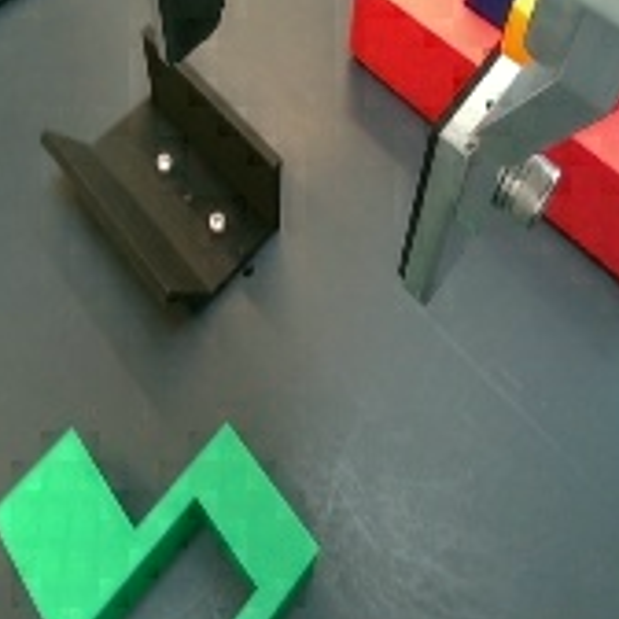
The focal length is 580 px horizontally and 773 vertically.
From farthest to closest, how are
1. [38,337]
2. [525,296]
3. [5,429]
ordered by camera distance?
[525,296]
[38,337]
[5,429]

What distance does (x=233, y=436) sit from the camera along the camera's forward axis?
0.273 metres

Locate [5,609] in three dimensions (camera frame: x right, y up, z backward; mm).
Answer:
(-142, -105, -265)

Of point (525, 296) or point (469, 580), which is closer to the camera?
point (469, 580)

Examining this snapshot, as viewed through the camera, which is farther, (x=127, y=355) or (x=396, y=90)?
(x=396, y=90)

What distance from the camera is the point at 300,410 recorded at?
31.2 cm

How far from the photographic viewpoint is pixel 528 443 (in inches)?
12.36

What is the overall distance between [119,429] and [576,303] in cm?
26.5

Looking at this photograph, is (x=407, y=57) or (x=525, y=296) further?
(x=407, y=57)

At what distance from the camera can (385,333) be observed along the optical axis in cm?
33.3

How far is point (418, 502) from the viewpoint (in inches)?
11.74

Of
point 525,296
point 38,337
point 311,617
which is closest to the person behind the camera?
point 311,617

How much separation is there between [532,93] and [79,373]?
0.897 ft

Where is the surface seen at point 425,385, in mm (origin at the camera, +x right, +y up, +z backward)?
(63, -30, -323)

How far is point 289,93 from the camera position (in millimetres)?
400

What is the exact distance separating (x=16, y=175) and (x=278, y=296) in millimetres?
185

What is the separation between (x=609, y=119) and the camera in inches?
13.07

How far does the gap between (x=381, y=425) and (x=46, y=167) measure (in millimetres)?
246

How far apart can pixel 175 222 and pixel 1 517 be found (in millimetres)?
154

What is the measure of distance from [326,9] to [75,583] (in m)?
0.344

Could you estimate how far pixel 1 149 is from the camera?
1.202ft

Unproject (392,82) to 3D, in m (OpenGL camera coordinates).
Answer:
(0.058, 0.119, -0.400)

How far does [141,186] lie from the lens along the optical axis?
0.353m
